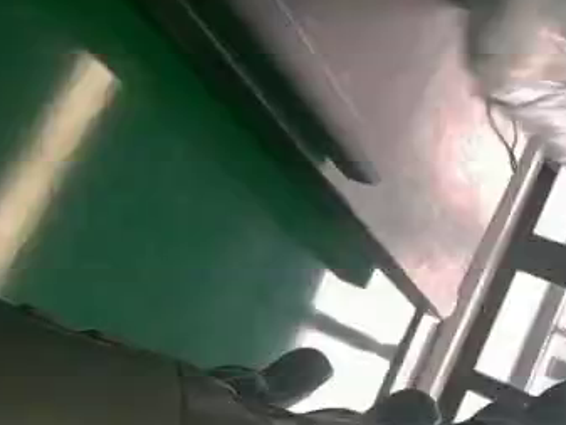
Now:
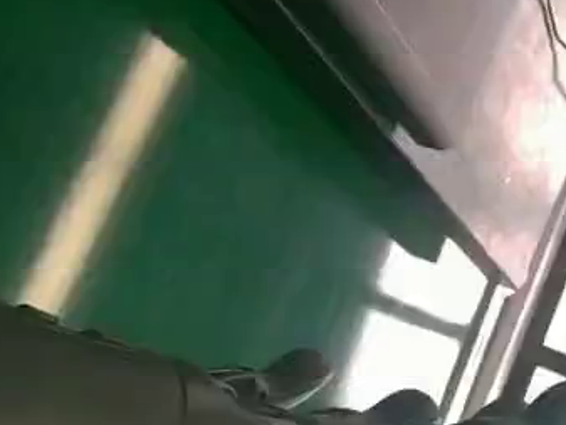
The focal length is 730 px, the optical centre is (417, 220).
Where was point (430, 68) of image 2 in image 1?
[362, 105]
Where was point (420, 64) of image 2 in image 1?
[352, 102]
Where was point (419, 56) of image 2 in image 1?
[350, 94]
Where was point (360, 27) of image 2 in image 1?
[292, 65]
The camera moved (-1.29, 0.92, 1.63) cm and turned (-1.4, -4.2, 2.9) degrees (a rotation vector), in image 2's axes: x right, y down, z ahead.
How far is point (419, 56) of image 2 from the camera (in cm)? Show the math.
In image 1: (350, 94)
Lens distortion: small
With the camera's turn undone = (350, 94) rotated by (1.4, 4.2, -2.9) degrees = (397, 78)
Disparity in x = 397 - 419 = -22 px
Pixels from centre = 397 - 417 = -20 px
Depth = (focal length * move right - pixels from centre * move ahead) / disparity = (730 * (-1.29) - (-20) * 1.63) / (-22) = (-941.7 - (-32.6)) / (-22) = -909.1 / (-22) = 41.3 cm
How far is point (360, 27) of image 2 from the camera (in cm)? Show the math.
In image 1: (292, 65)
Lens distortion: small
With the camera's turn undone = (292, 65) rotated by (1.4, 4.2, -2.9) degrees = (338, 53)
Disparity in y = 53 - 27 = 26 px
Pixels from centre = 53 - 220 = -167 px
Depth = (focal length * move down - pixels from centre * move ahead) / disparity = (730 * 0.92 - (-167) * 1.63) / 26 = (671.6 - (-272.21)) / 26 = 943.81 / 26 = 36.3 cm
